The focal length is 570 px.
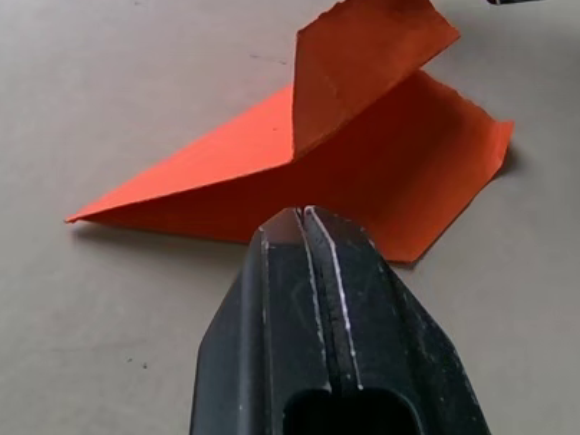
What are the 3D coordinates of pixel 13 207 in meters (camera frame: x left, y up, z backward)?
(0.076, 0.003, -0.152)

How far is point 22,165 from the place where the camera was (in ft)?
0.526

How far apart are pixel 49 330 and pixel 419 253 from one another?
0.336 feet

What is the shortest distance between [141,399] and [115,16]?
14.5 cm

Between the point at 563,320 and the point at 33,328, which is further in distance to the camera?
the point at 563,320

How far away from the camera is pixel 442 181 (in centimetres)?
18.4

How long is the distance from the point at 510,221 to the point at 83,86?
0.146 meters

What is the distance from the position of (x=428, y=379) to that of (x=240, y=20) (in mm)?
189

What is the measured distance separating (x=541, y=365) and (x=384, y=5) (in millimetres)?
111

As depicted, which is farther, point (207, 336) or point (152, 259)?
point (152, 259)

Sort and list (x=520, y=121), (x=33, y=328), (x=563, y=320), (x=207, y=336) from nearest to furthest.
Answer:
(x=207, y=336), (x=33, y=328), (x=563, y=320), (x=520, y=121)

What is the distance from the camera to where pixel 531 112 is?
214mm

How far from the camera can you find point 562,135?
20.9 cm

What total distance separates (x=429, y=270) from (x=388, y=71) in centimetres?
5.9

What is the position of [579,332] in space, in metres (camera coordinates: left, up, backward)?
(-0.080, -0.032, -0.162)

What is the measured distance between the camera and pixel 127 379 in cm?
13.1

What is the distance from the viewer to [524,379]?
0.496 ft

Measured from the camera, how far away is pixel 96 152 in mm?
170

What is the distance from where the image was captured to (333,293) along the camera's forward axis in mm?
68

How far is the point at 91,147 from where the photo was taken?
170 mm

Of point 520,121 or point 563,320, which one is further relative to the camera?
point 520,121

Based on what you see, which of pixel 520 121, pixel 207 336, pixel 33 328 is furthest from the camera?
pixel 520 121

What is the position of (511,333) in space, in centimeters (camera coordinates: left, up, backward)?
(-6.0, -3.2, -15.9)
